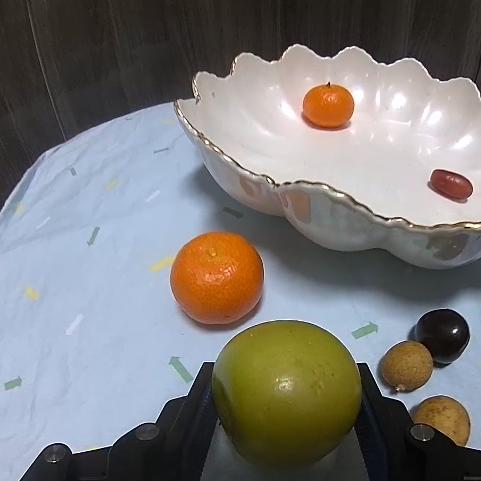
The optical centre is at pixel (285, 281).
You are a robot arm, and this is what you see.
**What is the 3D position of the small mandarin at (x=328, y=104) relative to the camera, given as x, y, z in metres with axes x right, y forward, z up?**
(0.038, 0.250, 0.158)

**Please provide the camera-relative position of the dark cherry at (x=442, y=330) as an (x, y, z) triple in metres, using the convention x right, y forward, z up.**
(0.070, 0.130, -0.019)

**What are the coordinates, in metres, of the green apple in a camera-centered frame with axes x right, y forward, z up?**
(0.001, 0.079, -0.024)

